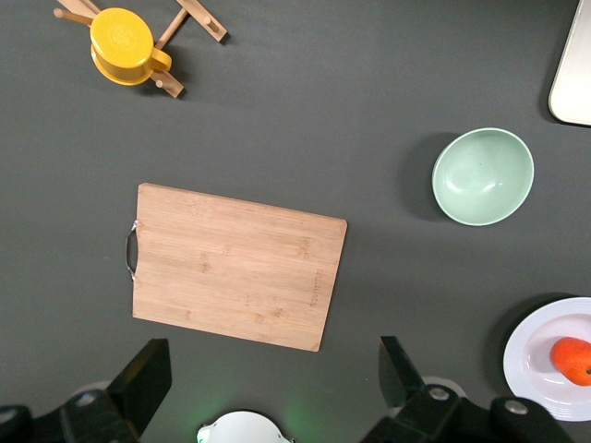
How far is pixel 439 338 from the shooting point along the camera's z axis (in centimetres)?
61.2

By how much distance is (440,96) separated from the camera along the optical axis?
1.679 feet

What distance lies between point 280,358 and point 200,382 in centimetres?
16.0

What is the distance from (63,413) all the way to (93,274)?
1.949ft

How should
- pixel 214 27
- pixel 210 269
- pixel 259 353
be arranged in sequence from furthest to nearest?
1. pixel 259 353
2. pixel 210 269
3. pixel 214 27

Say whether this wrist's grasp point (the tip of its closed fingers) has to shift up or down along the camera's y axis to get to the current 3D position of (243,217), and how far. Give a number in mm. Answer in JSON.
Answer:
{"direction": "up", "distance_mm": 75}

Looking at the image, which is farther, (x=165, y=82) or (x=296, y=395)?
(x=296, y=395)

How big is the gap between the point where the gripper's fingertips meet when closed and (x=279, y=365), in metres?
0.517

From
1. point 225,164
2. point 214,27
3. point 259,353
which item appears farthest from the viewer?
point 259,353

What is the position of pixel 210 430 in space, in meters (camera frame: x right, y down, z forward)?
(-0.167, 0.388, 0.671)

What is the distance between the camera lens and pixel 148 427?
69.8 centimetres

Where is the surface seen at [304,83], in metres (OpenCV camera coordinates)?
(0.009, -0.206, 0.518)

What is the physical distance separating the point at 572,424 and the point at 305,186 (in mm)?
642

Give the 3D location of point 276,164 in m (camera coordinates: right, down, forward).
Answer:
(-0.033, -0.093, 0.550)

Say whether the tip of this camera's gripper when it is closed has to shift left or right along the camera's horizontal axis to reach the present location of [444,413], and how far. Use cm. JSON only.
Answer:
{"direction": "right", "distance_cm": 5.0}

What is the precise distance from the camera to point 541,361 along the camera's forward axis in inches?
23.87

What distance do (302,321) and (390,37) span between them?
45.6 centimetres

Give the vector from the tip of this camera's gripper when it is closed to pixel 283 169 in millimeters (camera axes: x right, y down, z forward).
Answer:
(-12, -149, 387)

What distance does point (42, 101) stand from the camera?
1.783 feet

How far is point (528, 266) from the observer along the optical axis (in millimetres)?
572

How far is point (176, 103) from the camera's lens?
0.535m

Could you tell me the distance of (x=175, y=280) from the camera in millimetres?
600

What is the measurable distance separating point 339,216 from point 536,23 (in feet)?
1.233

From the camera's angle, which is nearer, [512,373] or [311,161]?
[311,161]

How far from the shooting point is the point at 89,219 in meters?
0.590

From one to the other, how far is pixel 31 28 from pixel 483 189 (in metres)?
0.703
